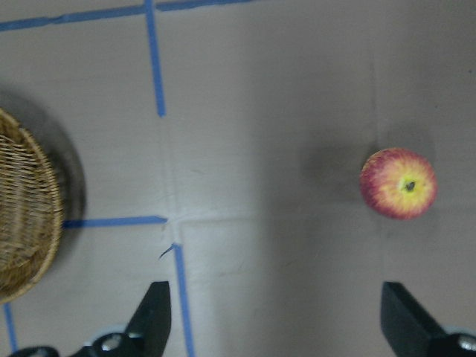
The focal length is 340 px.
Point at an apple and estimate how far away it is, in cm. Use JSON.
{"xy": [399, 187], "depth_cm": 31.6}
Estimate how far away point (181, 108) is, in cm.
39.1
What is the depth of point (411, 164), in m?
0.319
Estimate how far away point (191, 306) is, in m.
0.411
